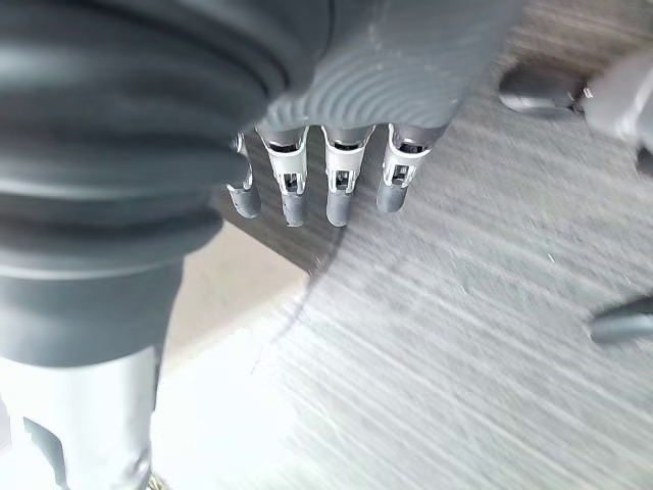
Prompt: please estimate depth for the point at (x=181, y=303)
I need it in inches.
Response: Around 21.8 in

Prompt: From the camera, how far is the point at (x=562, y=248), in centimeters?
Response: Around 52.8 cm

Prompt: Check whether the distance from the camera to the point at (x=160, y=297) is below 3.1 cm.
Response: No

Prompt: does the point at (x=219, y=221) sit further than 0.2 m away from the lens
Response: No

